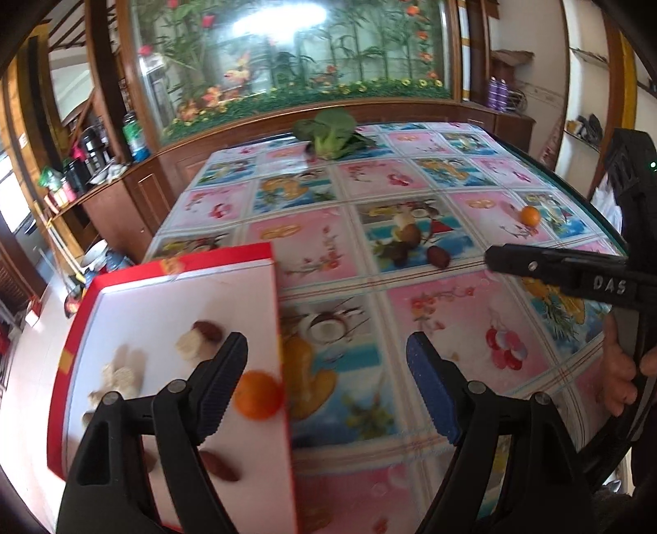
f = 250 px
How far away does the surface at (513, 111) sit from the point where this was shot? Tell me briefly.

The surface at (513, 111) sits about 103 centimetres away.

how far apart the surface at (344, 267) and the surface at (513, 111)
Tell me briefly.

That's roughly 175 centimetres.

Camera distance of the surface at (296, 445)? Tell me briefly.

It's roughly 14 centimetres from the lens.

Given the surface at (381, 91) and the surface at (344, 267), return the one closer to the camera. Tell me briefly.

The surface at (344, 267), I think.

camera to the surface at (453, 316) distance pls
Tell me briefly.

20 centimetres from the camera.

Depth estimate for the surface at (528, 221), please. Tell me briefly.

Maybe 26 centimetres.

Could you estimate how far the surface at (300, 178) is from the camera? Tell me briefly.

41 centimetres, roughly.

how far away is the surface at (296, 445) from the surface at (453, 316)
Tell me briefly.

Roughly 16 centimetres in a straight line.

